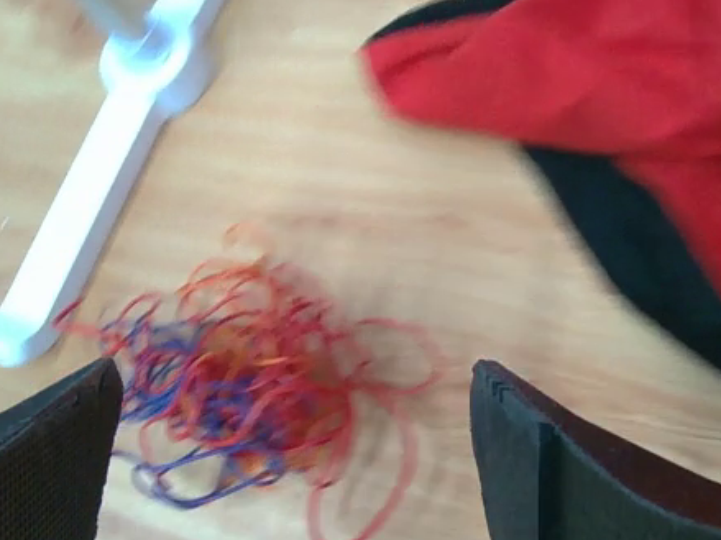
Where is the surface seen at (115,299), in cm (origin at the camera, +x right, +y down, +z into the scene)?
(-13.4, 1.6, 38.0)

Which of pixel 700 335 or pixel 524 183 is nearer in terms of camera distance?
pixel 700 335

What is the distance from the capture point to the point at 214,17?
421mm

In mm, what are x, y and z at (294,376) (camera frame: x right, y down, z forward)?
(-28, 45, 296)

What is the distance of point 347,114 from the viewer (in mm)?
386

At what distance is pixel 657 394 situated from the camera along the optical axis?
310mm

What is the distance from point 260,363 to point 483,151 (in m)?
0.16

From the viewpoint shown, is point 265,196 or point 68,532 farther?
point 265,196

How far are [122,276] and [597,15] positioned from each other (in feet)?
0.90

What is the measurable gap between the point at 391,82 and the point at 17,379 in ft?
0.84

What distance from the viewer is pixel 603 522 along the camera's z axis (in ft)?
0.26

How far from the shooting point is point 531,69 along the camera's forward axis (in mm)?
326

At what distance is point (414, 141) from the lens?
372 millimetres

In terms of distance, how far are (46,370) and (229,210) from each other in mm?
132

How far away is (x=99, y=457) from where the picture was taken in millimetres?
130

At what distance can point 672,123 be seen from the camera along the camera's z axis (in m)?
0.30

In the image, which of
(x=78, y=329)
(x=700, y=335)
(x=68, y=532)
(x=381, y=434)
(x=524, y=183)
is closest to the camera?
(x=68, y=532)

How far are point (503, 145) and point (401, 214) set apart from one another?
0.06m

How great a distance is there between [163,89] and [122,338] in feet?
0.46

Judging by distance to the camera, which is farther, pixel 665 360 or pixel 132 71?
pixel 132 71

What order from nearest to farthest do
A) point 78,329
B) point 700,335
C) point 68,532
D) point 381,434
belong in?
point 68,532, point 700,335, point 381,434, point 78,329

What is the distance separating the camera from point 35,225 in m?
0.41

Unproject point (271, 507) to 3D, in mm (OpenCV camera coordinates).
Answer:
(-42, 112, 328)
